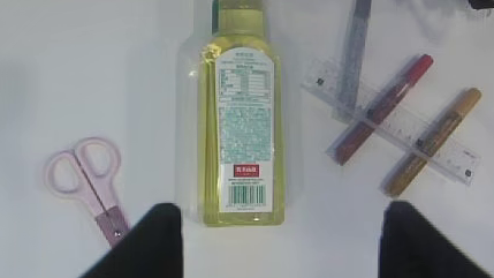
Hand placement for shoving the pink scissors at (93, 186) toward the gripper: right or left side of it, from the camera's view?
left

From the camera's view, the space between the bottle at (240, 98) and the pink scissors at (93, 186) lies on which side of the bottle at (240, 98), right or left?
left

